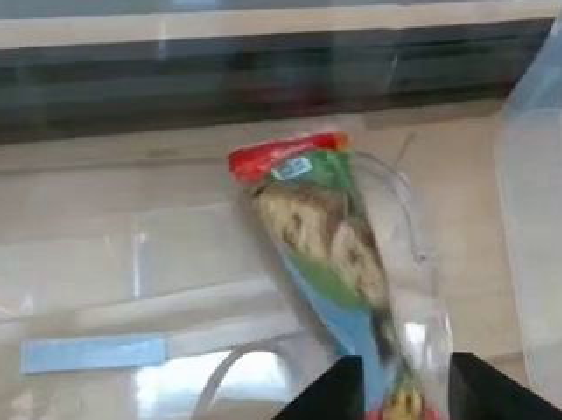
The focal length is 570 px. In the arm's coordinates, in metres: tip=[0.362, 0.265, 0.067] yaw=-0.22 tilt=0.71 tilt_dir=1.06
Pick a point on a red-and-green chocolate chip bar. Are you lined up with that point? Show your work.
Red-and-green chocolate chip bar: at (356, 296)
Going straight down, the gripper lands at: (340, 416)
Error right in the image ≈ -0.001 m
Error up in the image ≈ 0.029 m
Image right, in the arm's axes = (cos(yaw), sin(yaw)) = (cos(-0.22), sin(-0.22)) = (0.976, -0.218)
Image up, in the arm's axes = (-sin(yaw), cos(yaw)) = (0.218, 0.976)
Move = error right × image right + error up × image up = -0.001 × (0.976, -0.218) + 0.029 × (0.218, 0.976) = (0.005, 0.029) m
Target = tip + move = (0.362, 0.265) + (0.005, 0.029) = (0.367, 0.294) m
Length of the move = √(0.005² + 0.029²) = 0.029 m
Lined up (within 0.02 m)? 0.029 ≥ 0.02, so no
